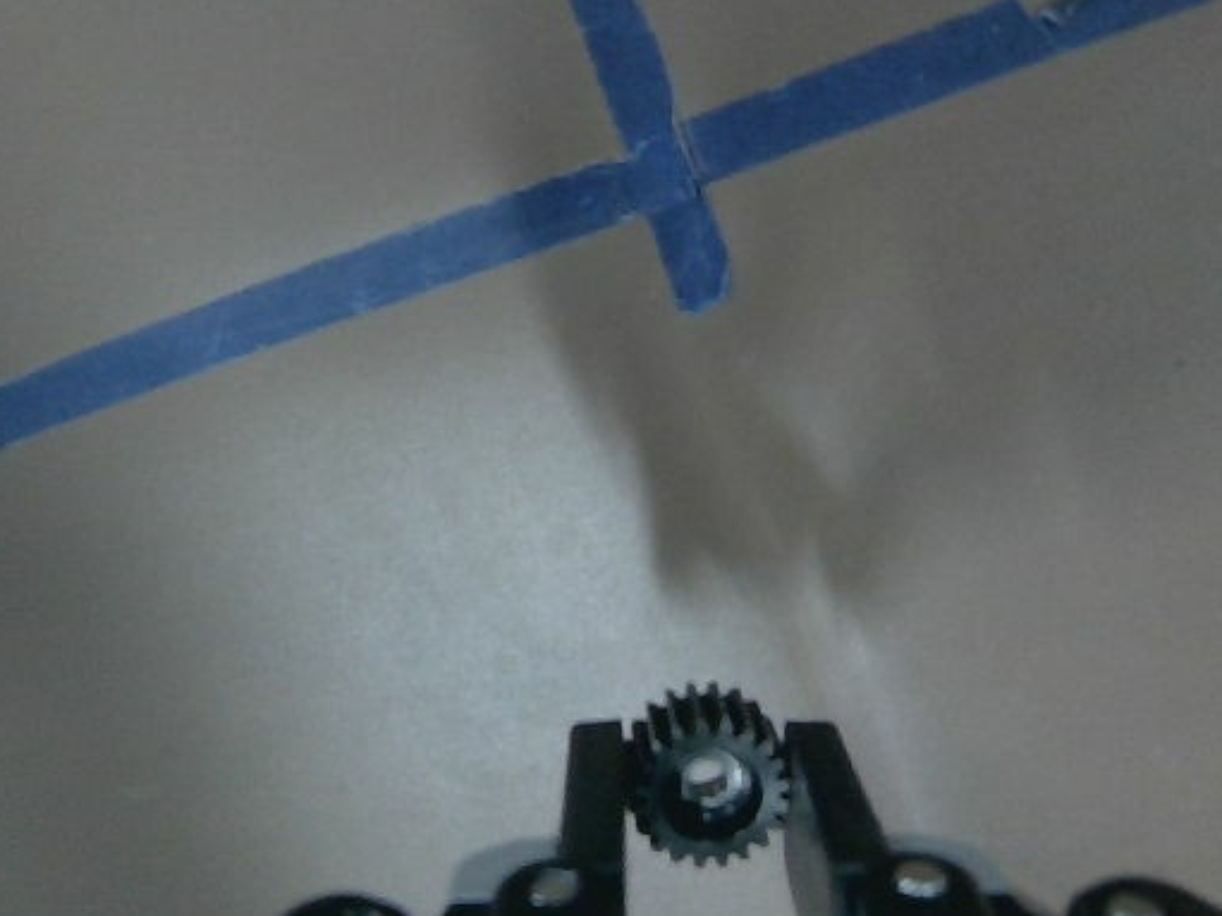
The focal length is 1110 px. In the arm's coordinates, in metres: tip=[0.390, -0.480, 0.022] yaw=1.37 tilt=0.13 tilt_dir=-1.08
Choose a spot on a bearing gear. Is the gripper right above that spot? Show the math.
Bearing gear: at (706, 790)
Spot straight below the gripper: (703, 792)
Gap right in the image ≈ 0.001 m
Gap up in the image ≈ 0.004 m
Image right, in the arm's axes = (cos(yaw), sin(yaw)) = (cos(1.37), sin(1.37)) = (0.199, 0.980)
Image up, in the arm's axes = (-sin(yaw), cos(yaw)) = (-0.980, 0.199)
Move = gap right · image right + gap up · image up = 0.001 · (0.199, 0.980) + 0.004 · (-0.980, 0.199) = (-0.004, 0.002) m
New position = tip + move = (0.390, -0.480) + (-0.004, 0.002) = (0.386, -0.478) m
Length of the move = √((-0.004)² + 0.002²) = 0.004 m
Lined up (within 0.02 m)? 0.004 < 0.02, so yes
